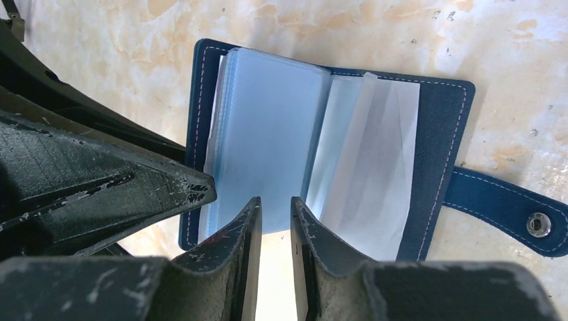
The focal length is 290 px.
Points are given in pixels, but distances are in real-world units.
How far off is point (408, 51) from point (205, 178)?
0.122m

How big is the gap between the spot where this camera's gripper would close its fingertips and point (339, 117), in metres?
0.055

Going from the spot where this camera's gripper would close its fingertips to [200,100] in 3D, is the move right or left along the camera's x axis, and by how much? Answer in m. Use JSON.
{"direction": "left", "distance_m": 0.032}

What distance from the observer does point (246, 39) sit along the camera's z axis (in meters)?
0.196

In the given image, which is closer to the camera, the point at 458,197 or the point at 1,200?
the point at 1,200

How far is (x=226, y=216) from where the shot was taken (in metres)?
0.144

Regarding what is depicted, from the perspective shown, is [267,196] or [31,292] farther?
[267,196]

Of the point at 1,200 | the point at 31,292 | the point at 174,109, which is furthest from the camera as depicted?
the point at 174,109

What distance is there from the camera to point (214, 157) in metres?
0.134

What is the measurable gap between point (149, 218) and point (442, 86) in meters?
0.148

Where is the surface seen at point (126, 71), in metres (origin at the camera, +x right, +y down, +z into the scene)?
(-0.142, -0.082, 0.259)

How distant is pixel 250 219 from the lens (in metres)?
0.109

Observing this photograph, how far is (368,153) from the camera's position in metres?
0.155

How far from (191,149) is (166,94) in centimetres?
13.1

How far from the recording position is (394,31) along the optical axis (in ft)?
0.502

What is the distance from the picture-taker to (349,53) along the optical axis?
16.5 cm

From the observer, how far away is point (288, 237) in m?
0.202

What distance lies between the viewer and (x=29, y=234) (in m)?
0.107

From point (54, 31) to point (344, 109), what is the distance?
1.104ft

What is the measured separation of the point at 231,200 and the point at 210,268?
0.078 meters

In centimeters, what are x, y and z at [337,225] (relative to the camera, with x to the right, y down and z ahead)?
(3.1, 3.6, 16.6)

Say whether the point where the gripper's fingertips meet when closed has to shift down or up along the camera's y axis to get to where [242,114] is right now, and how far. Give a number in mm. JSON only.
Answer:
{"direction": "up", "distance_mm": 42}

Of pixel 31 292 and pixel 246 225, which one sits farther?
pixel 246 225

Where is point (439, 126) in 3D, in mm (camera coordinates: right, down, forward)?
(77, -18, 143)

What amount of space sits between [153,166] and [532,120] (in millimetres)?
167

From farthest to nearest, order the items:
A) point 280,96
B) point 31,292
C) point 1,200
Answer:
point 280,96, point 1,200, point 31,292

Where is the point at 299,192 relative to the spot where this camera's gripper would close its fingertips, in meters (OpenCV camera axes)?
(0.012, -0.003, 0.013)
